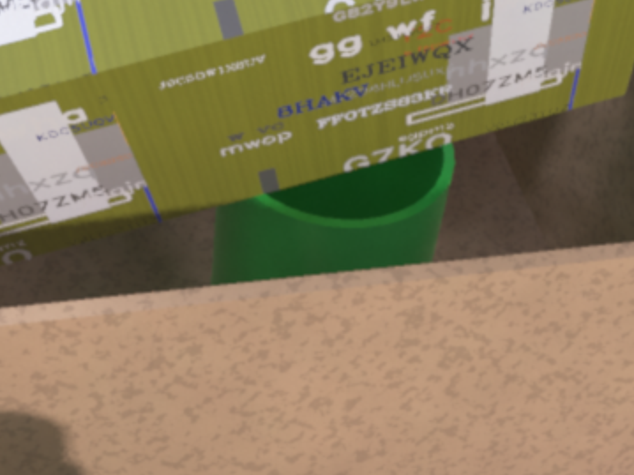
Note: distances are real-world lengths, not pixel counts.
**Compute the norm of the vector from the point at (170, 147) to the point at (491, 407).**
Estimated: 11.1 cm.

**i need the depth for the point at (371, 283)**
It's roughly 30.8 cm from the lens.

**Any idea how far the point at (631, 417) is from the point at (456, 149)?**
Just about 17.5 cm.

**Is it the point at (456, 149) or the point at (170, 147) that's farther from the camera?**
The point at (456, 149) sits farther back.

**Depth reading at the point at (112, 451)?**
Maybe 33.0 cm.

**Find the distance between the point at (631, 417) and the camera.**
Close to 37.5 cm.

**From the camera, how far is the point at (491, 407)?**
35.5 cm or so.

